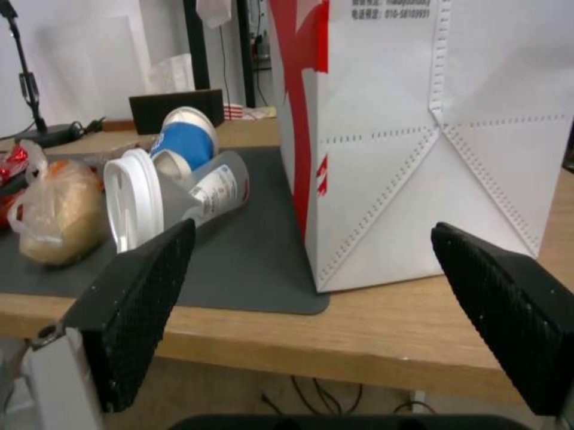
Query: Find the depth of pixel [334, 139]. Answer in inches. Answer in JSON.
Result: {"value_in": 7.4}
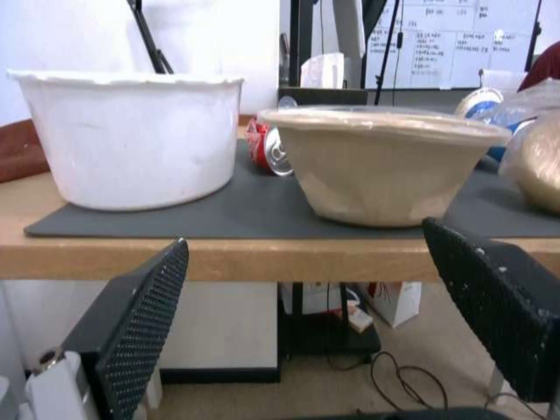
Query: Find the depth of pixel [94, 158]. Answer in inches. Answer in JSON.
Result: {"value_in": 9.2}
